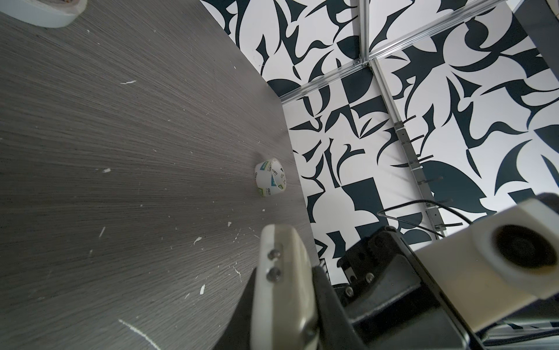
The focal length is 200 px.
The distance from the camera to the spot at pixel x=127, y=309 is 0.185 m.
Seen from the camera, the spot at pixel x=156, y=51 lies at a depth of 0.306 m.
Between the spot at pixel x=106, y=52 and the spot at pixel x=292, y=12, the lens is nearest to the spot at pixel x=106, y=52.
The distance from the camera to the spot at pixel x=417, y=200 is 0.741 m.
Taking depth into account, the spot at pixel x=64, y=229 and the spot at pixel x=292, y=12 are 0.710 m apart.
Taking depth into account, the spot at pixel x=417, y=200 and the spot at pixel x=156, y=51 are 0.872 m apart.
